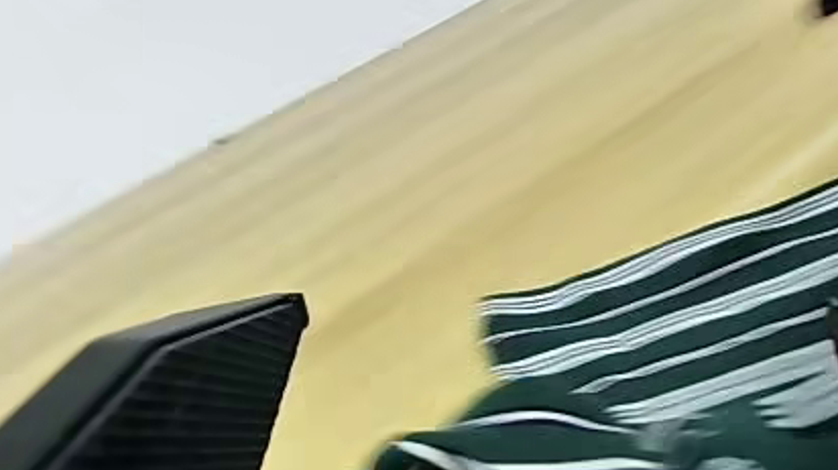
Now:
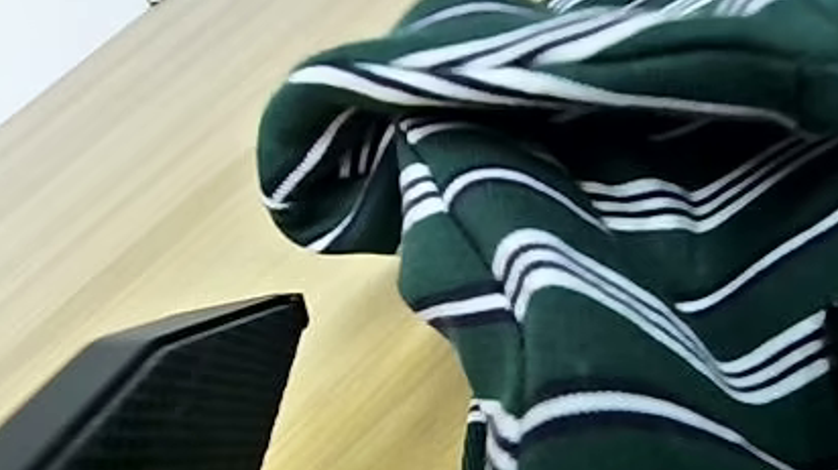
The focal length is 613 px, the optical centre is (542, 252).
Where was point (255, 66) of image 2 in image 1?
[300, 250]
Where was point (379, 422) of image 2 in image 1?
out of view
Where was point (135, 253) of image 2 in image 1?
hidden
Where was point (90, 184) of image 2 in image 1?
hidden
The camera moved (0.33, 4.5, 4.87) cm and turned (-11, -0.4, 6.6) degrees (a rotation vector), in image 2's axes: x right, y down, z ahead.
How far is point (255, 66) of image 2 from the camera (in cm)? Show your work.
In image 1: (300, 250)
Lens distortion: small
With the camera's turn undone = (300, 250) rotated by (11, 0.4, -6.6) degrees = (296, 159)
Shift in y = 159 - 66 = 93 px
Pixels from centre = 159 - 252 = -93 px
Depth = (focal length · move down - pixels from centre · move ahead) / shift = (613 · 4.5 - (-93) · 4.87) / 93 = (2758.5 - (-452.91)) / 93 = 3211.41 / 93 = 34.5 cm
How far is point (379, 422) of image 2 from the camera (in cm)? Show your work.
In image 1: out of view, so can't triangulate
Depth by eye ≈ 13.7 cm
